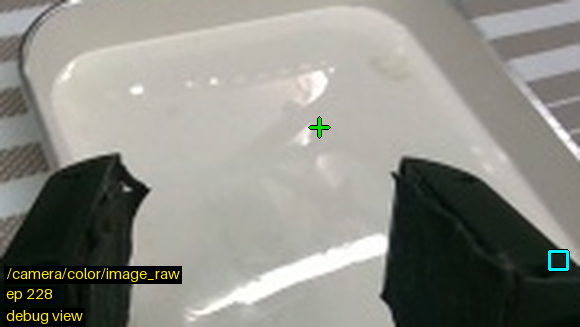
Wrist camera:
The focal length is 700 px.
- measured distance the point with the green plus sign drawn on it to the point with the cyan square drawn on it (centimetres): 15.2
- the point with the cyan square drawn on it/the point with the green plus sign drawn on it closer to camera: point with the cyan square drawn on it
